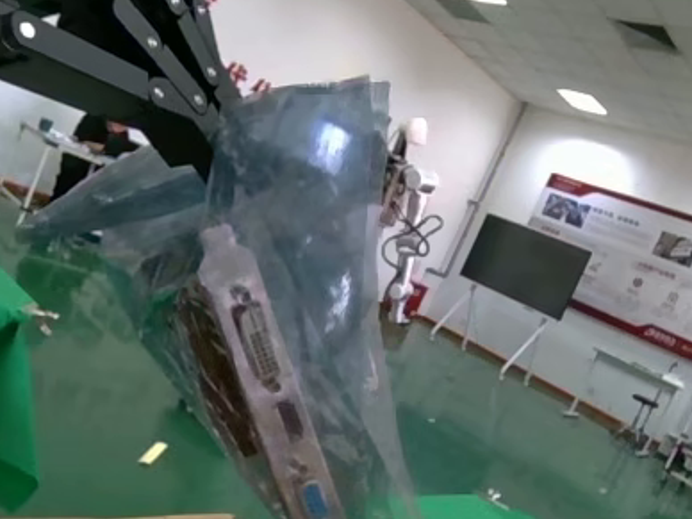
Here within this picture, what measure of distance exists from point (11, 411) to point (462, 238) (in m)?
8.452

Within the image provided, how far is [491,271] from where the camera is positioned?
26.546ft

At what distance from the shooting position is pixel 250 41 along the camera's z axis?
23.911 ft

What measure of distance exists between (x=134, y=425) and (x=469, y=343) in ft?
20.119

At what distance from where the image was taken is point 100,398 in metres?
2.859

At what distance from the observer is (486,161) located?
31.319 feet

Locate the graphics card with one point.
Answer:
[261,377]

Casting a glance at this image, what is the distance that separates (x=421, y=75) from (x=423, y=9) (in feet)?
2.644

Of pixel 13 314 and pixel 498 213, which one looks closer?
pixel 13 314

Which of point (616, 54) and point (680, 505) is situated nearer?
point (680, 505)

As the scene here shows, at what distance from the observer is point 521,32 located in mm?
7626

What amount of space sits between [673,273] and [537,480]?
436.6cm

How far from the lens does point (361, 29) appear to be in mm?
8089

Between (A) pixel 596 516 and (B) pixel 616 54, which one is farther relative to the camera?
(B) pixel 616 54

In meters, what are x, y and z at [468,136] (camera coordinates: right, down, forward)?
(1.640, -1.641, 9.405)

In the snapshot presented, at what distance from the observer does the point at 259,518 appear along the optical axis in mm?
2433

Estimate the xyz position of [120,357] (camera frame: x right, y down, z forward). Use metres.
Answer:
(-1.106, 0.484, 3.444)

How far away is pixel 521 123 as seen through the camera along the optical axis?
941.3 centimetres
